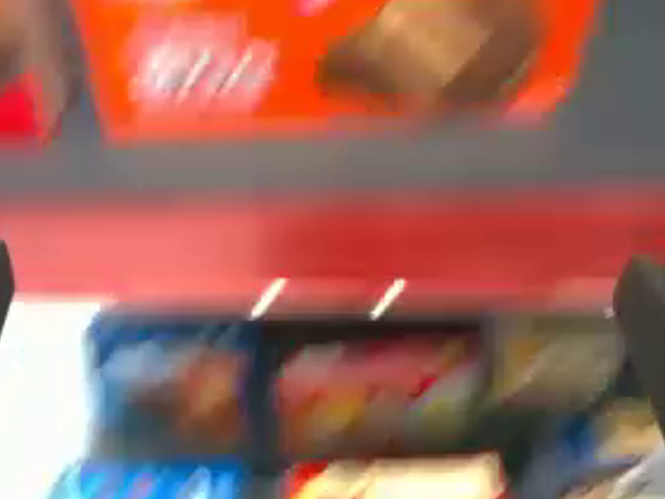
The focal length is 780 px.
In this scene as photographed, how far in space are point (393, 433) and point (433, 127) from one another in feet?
1.129

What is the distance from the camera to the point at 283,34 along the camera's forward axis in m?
0.257

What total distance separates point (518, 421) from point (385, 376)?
0.125m

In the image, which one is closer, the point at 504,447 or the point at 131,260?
the point at 131,260

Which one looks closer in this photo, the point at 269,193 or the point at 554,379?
the point at 269,193

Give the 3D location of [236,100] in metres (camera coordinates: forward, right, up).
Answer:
(0.273, -0.034, 0.051)

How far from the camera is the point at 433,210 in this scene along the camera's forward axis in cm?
26.3

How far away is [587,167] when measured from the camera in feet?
0.877

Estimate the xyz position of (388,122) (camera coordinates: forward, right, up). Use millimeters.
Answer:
(281, 19, 44)

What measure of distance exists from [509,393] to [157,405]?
0.872 feet

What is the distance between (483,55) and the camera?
26.7 cm

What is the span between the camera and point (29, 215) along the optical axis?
262mm

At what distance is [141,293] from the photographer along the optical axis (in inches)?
10.91

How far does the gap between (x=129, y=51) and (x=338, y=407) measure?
353 millimetres

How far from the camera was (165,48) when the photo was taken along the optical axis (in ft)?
0.845

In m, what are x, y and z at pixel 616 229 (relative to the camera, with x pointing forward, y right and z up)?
(0.267, 0.092, 0.006)

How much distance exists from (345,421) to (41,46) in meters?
0.374

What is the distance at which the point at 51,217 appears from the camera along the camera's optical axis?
26.3 centimetres

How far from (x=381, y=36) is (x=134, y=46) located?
0.263 ft

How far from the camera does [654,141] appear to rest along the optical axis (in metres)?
0.275

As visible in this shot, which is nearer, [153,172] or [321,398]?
[153,172]
